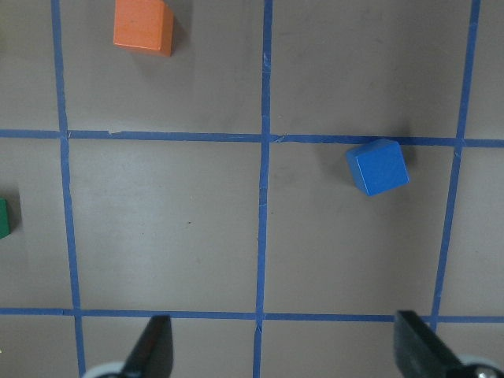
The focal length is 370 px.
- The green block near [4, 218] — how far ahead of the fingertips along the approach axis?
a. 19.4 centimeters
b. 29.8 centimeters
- b
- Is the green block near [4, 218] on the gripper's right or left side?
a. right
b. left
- b
